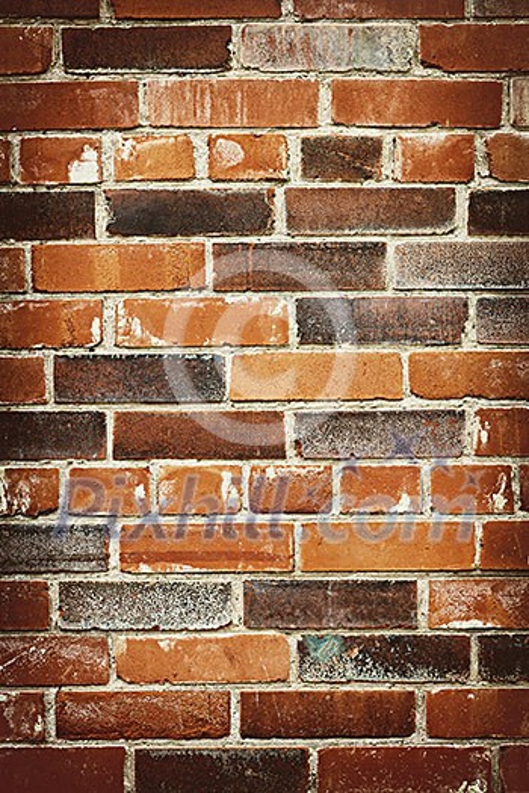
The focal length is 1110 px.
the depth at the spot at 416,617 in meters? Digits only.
1.34
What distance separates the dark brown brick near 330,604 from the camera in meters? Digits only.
1.34
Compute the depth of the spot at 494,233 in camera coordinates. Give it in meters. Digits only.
1.34
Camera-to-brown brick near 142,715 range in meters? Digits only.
1.34
